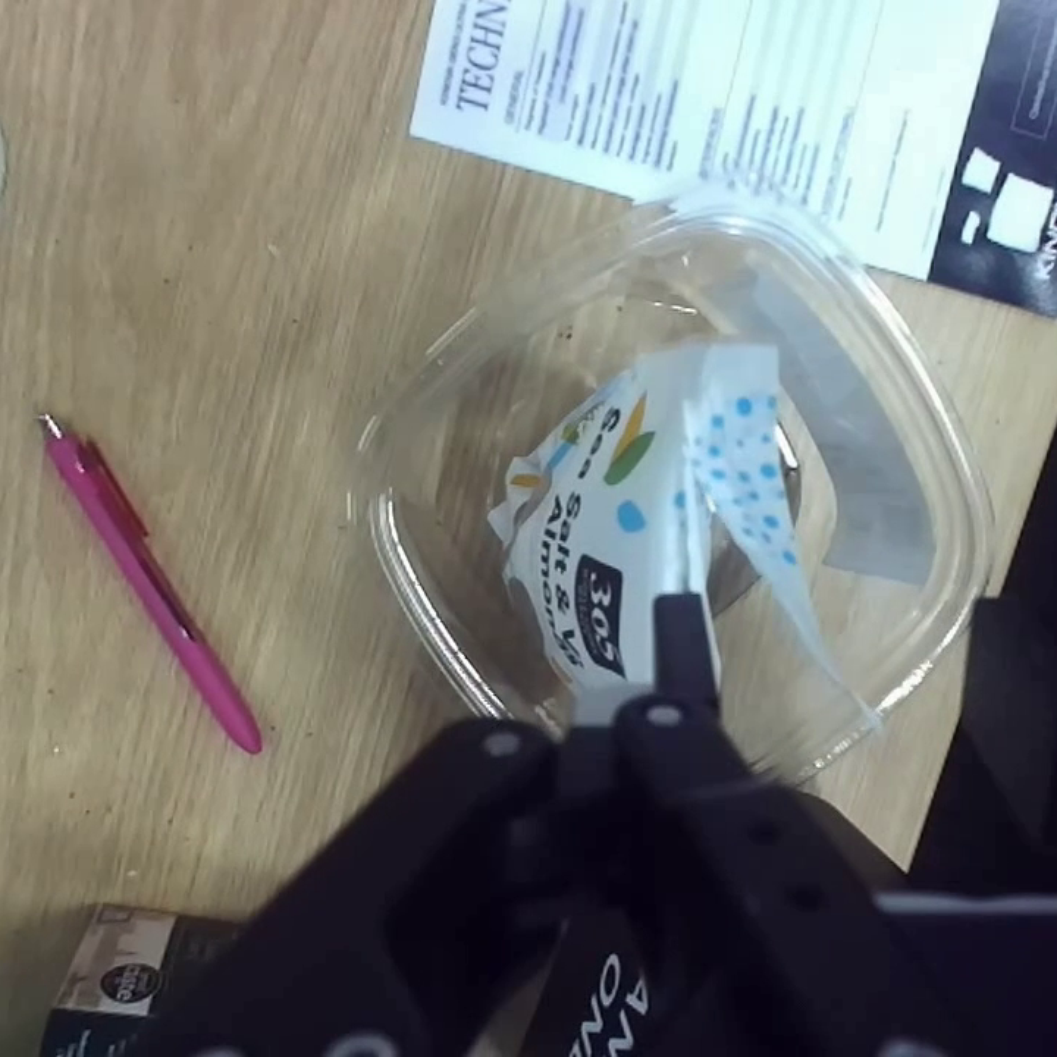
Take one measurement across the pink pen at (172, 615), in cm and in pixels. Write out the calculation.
Actual size: about 13.8 cm
Edges: (48, 414), (257, 752)
Size in pixels = sqrt((257 - 48)^2 + (752 - 414)^2) = 397 px
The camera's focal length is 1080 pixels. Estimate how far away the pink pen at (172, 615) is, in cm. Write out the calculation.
Distance from the camera = focal length * actual size / size in pixels = 1080 * 13.8 / 397 = 37.5 cm
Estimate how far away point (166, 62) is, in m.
0.355
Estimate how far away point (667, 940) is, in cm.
11.0
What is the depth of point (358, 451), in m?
0.392
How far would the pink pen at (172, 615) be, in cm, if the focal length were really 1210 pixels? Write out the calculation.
Distance from the camera = focal length * actual size / size in pixels = 1210 * 13.8 / 397 = 42.1 cm
